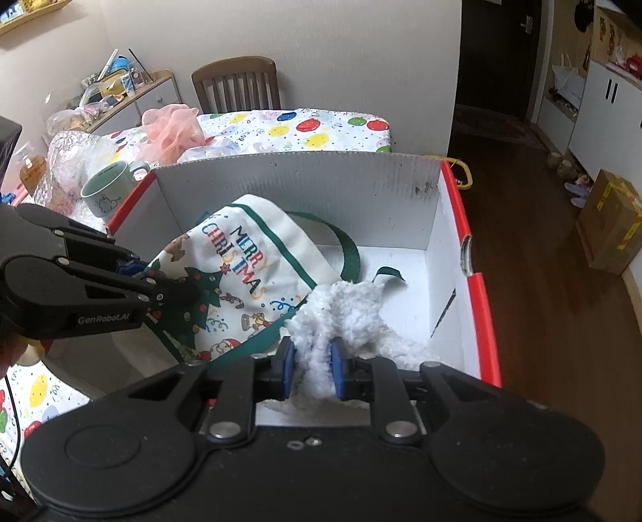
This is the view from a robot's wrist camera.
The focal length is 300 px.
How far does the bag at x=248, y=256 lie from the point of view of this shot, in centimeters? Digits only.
22.2
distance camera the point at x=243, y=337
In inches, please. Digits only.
8.5
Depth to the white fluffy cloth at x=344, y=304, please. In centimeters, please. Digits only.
15.4
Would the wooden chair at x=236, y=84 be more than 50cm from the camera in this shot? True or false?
True
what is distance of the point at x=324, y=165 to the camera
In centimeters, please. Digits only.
23.7
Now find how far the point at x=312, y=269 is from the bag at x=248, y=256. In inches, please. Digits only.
2.1
